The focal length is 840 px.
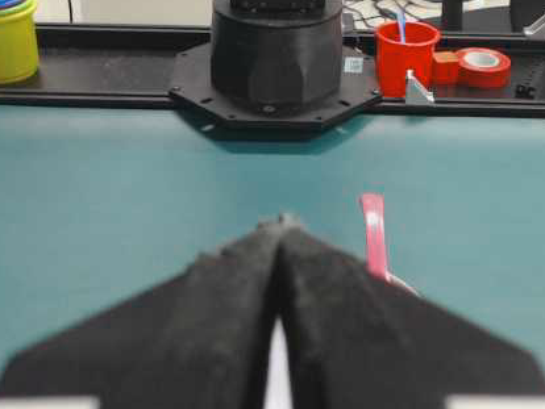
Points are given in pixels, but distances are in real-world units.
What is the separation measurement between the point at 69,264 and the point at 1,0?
0.322 metres

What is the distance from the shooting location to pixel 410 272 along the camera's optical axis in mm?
596

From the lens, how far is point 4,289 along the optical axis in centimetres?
56.5

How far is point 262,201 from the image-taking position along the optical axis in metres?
0.660

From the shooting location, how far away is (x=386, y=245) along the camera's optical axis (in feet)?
2.045

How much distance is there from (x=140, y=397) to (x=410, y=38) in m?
0.818

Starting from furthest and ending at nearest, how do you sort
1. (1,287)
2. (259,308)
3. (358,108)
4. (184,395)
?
(358,108) → (1,287) → (259,308) → (184,395)

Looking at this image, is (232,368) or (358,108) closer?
(232,368)

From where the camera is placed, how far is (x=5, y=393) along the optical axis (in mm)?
69

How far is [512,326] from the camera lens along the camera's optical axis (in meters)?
0.559

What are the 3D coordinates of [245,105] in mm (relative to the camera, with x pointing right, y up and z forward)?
(-24, 89, 756)

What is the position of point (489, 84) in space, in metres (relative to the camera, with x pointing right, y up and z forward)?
(0.221, 0.122, 0.859)

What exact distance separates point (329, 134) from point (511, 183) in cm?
16.5

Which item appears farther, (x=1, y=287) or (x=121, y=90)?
(x=121, y=90)

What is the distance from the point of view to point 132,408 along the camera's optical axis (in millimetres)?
66

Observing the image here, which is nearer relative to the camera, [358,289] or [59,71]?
[358,289]

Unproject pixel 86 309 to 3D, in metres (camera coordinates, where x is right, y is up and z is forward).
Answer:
(-0.124, -0.070, 0.554)

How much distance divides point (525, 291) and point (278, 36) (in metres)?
0.301

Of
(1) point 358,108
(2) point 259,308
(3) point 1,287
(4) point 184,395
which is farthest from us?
(1) point 358,108

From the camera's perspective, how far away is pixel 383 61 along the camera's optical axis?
0.846m

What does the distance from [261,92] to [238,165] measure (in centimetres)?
8.2

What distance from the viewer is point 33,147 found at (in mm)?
719

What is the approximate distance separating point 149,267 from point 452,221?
0.236m
